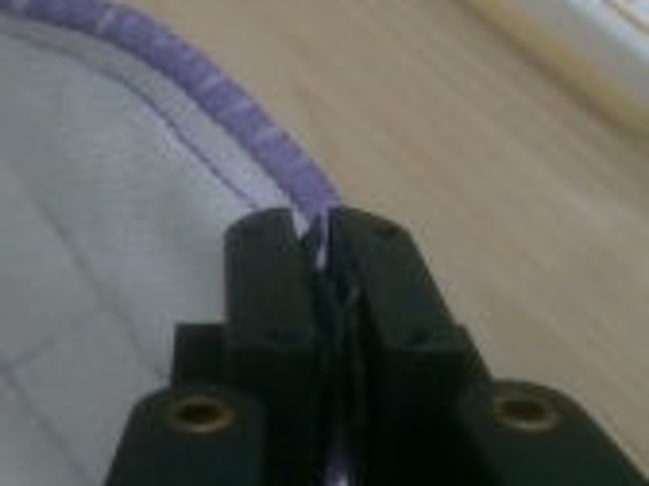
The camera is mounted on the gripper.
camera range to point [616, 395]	8.9 inches
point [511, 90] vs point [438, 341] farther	point [511, 90]
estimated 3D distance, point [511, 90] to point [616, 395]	4.1 inches
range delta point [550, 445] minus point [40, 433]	-5.0 inches
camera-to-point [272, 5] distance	11.1 inches
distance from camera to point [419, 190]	9.9 inches
